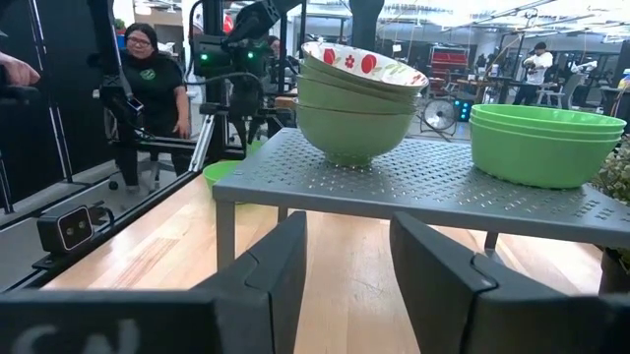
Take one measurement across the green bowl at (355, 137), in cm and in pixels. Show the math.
Actual size ≈ 9.4 cm
Edge pixels: (302, 133), (400, 141)
Size in pixels = √((400 − 302)² + (141 − 133)²) = 98 px
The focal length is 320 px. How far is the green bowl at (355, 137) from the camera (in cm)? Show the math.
Distance from the camera = focal length × actual size ÷ size in pixels = 320 × 9.4 ÷ 98 = 30.7 cm
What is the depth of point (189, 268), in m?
0.40
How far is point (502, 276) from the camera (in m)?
0.06
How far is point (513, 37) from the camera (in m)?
3.11
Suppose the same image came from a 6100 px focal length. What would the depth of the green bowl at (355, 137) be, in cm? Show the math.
Distance from the camera = focal length × actual size ÷ size in pixels = 6100 × 9.4 ÷ 98 = 585.1 cm
